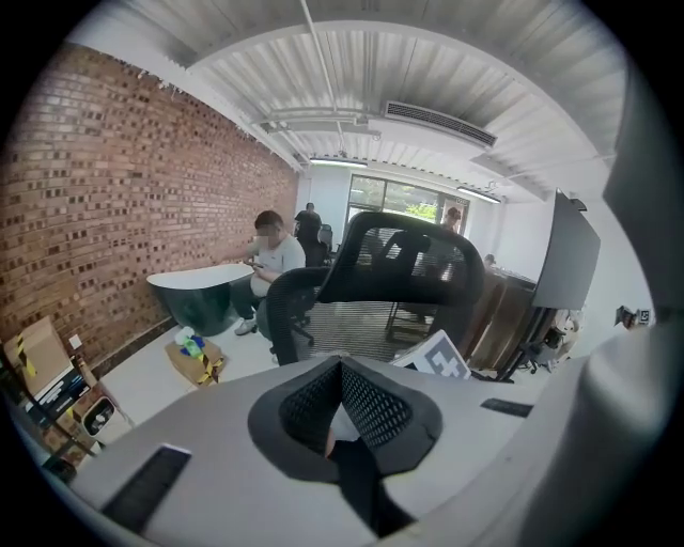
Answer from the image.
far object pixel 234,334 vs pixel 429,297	pixel 234,334
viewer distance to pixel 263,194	2.60 m
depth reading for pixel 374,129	1.69 m
